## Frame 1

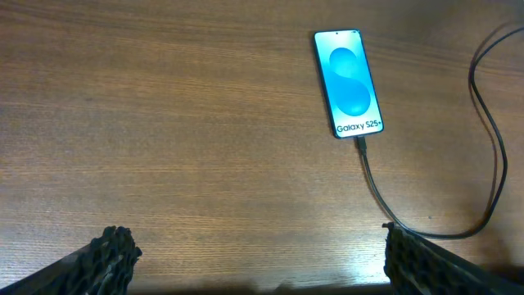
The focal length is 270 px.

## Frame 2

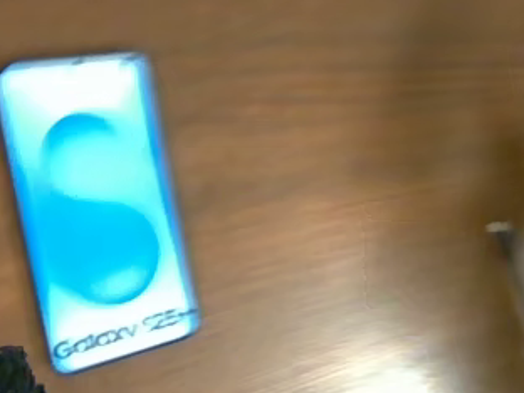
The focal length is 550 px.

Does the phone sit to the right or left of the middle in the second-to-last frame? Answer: right
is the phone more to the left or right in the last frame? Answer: left
